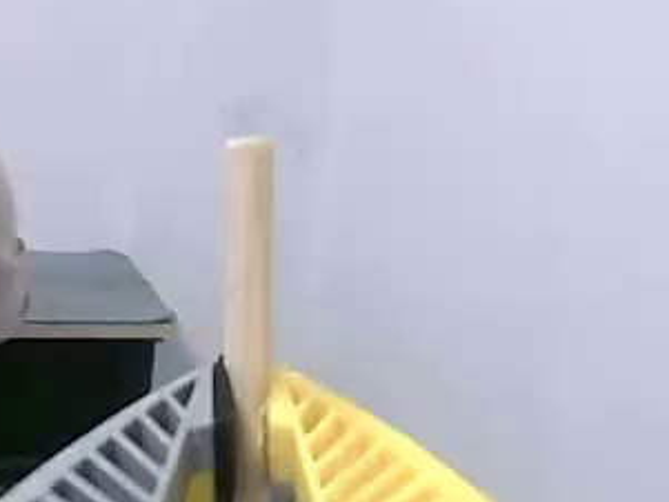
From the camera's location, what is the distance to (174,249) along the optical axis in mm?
1510

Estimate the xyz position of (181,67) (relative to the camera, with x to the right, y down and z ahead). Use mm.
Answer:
(-229, -274, 1492)

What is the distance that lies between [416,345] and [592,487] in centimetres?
28.0

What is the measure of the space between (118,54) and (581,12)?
786mm

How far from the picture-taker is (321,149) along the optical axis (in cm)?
133.3

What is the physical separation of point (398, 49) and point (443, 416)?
16.83 inches

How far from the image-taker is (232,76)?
143.8cm

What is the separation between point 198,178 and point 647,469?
2.623 ft

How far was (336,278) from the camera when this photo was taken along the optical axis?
131.7 centimetres

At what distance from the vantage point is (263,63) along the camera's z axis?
140.3 centimetres

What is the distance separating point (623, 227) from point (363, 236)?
0.412 m

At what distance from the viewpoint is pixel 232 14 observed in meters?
1.432

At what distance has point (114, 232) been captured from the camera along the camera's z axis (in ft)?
5.024

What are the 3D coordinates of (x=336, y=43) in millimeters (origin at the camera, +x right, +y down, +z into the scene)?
(3, -269, 1298)

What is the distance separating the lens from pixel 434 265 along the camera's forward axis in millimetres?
1146

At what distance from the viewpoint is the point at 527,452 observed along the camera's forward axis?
3.396 feet

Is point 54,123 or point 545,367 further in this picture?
point 54,123

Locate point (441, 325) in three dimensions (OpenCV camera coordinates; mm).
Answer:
(119, 83, 1142)

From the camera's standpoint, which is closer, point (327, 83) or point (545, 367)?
point (545, 367)

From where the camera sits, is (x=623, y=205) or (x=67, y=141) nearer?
(x=623, y=205)

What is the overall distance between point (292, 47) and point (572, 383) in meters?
0.625
